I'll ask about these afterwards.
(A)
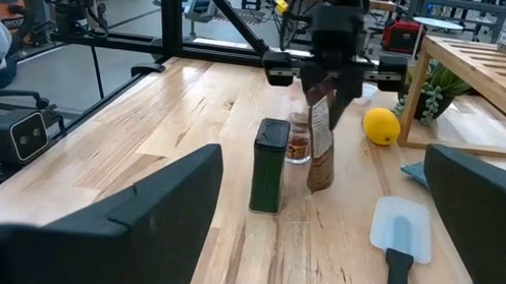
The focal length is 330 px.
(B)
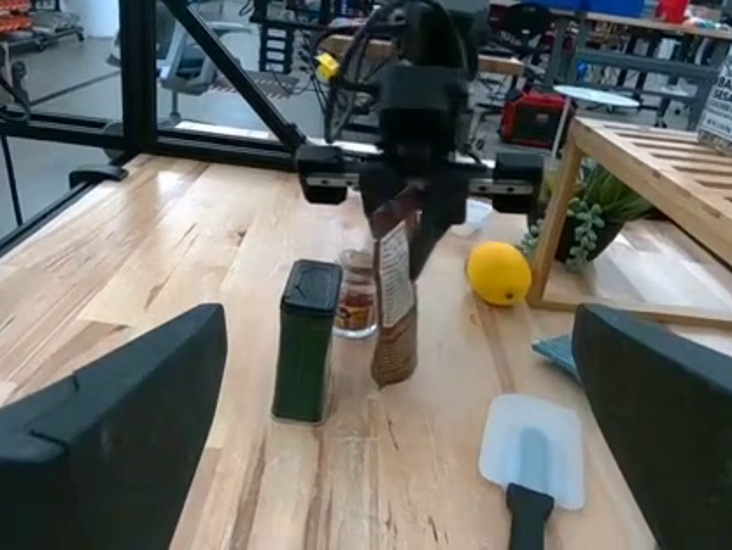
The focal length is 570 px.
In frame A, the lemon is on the right.
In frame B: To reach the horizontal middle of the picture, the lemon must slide left.
